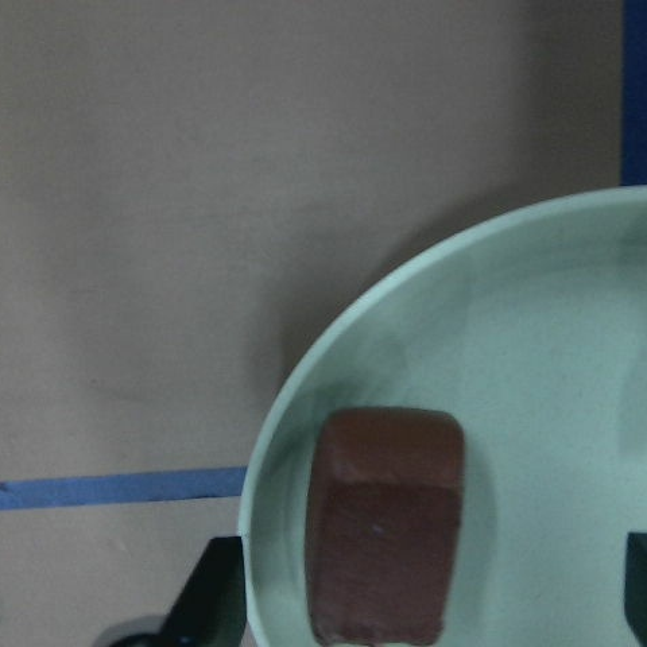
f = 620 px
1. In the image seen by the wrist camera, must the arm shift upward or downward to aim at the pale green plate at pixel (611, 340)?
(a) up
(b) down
a
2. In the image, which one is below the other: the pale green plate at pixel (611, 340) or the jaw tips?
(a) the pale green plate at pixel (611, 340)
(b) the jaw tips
b
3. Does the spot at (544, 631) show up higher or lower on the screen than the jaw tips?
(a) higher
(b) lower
b
